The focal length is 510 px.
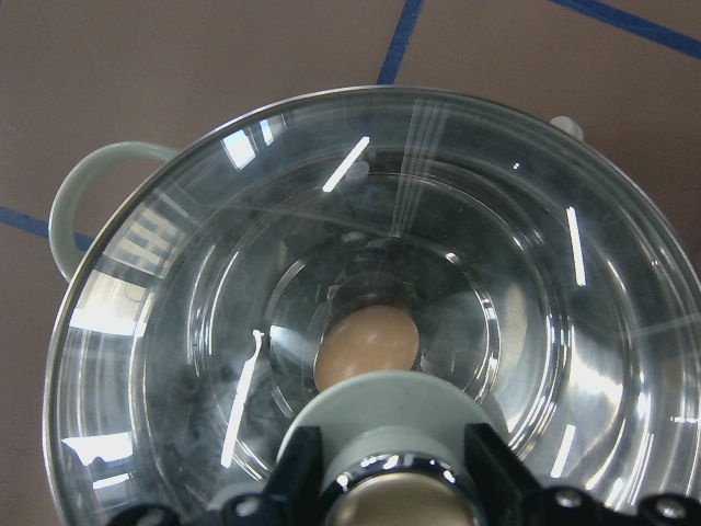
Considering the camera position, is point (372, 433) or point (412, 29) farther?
point (412, 29)

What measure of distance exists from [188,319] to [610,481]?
0.19 meters

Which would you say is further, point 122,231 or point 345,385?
point 122,231

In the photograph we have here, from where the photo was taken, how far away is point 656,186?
0.32m

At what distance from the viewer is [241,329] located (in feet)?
0.79

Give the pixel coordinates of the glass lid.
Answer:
(196, 328)

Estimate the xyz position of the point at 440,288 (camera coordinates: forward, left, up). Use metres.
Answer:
(0.266, -0.044, -0.015)

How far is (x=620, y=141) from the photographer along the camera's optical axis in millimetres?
312

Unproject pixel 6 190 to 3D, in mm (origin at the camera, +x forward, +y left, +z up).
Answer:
(319, 223, 44)

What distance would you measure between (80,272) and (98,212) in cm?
16.8

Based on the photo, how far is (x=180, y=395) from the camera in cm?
22.1

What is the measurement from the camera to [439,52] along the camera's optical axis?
0.31m

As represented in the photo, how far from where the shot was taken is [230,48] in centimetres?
30.7

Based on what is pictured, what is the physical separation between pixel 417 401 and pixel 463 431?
0.050ft

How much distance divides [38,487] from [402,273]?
0.29m

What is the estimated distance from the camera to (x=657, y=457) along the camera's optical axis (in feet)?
0.65

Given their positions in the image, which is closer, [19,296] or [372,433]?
[372,433]

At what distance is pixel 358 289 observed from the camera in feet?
0.87
